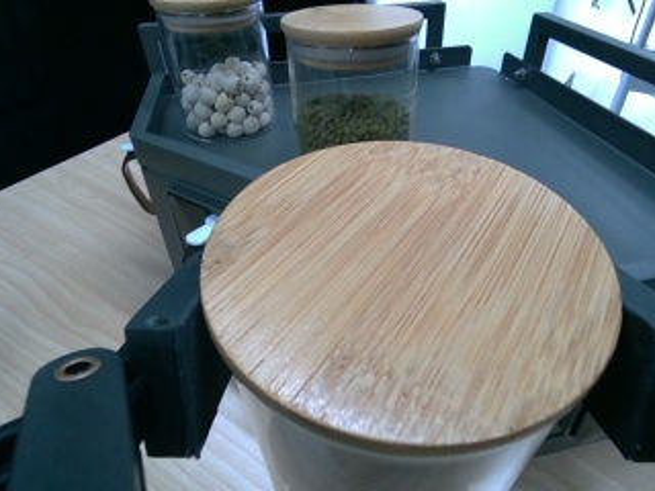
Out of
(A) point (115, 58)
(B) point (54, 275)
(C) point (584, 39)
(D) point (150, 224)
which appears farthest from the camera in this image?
(A) point (115, 58)

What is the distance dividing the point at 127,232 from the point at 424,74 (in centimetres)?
31.8

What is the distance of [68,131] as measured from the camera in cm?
123.8

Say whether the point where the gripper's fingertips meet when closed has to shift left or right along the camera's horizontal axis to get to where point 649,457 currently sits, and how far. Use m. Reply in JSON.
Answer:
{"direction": "right", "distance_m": 0.035}

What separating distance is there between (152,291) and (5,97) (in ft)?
3.400

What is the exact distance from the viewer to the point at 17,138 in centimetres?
115.2

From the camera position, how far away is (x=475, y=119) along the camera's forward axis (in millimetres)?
315

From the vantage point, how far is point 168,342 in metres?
0.066

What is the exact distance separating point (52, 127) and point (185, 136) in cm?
111.4

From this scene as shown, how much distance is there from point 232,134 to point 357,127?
0.116 metres

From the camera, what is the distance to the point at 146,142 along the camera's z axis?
0.264 meters

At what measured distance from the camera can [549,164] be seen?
0.261 metres

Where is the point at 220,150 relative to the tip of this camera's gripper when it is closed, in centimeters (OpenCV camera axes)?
(-8.4, -6.8, 18.2)

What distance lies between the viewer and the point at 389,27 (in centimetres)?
18.6

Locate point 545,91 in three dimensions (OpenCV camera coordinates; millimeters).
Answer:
(168, -119, 333)

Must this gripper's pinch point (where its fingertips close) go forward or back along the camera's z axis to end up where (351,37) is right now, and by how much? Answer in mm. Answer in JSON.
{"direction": "forward", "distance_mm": 72}

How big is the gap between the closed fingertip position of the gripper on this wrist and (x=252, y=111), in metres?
0.218

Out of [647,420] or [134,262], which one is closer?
[647,420]

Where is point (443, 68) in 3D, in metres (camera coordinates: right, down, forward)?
(0.106, -0.162, 0.401)

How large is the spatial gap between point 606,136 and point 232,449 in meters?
0.308

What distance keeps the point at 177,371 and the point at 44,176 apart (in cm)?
56.7

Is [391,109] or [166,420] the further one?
[391,109]

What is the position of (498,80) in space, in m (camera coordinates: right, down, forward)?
(0.147, -0.142, 0.374)

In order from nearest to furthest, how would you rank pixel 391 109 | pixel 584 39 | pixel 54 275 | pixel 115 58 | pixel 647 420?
pixel 647 420
pixel 391 109
pixel 584 39
pixel 54 275
pixel 115 58

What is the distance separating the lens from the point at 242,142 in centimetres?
30.1

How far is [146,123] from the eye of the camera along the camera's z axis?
0.933ft

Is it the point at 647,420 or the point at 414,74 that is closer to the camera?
the point at 647,420
